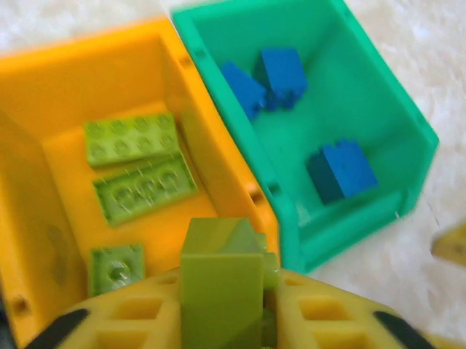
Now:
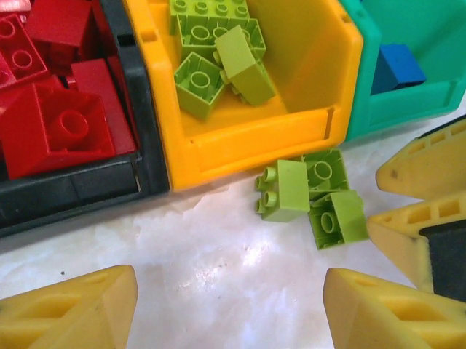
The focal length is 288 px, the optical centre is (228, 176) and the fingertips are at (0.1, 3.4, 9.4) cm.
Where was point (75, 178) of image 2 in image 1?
out of view
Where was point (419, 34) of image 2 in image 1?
[369, 132]
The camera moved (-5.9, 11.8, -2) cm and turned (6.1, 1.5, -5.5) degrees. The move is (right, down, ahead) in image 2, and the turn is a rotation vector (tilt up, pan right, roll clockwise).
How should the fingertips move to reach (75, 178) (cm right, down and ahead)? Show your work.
Same point in image 1: out of view, so can't triangulate
Estimated depth ≈ 13.1 cm
Right of the camera = (x - centre x) * depth / focal length = (75 - 228) * 13.1 / 288 = -7.0 cm
Down from the camera = (y - centre y) * depth / focal length = (178 - 176) * 13.1 / 288 = 0.1 cm
From the fingertips = (right, down, depth) - fingertips = (-7.0, 0.1, 13.1) - (0.1, 3.4, 9.4) = (-7.1, -3.3, 3.7) cm
Would closing now pinch that exact spot? no
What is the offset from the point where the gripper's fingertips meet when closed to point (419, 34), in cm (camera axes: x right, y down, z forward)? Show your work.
Same point in image 1: (369, 132)
Lens distortion: small
Without the rotation = (369, 132) rotated by (-6.1, -1.5, 5.5) degrees = (361, 176)
Shift in y = 176 - 34 = 142 px
Pixels from centre = 176 - 176 = 0 px
Depth = (focal length * move down - pixels from centre * move ahead) / shift = (288 * 11.8 - 0 * (-2)) / 142 = (3398.4 - 0) / 142 = 3398.4 / 142 = 23.9 cm
Right of the camera ≈ 16.2 cm
Down from the camera ≈ -12.0 cm
From the fingertips = (right, down, depth) - fingertips = (16.2, -12.0, 23.9) - (0.1, 3.4, 9.4) = (16.1, -15.4, 14.5) cm
Would closing now pinch that exact spot? no
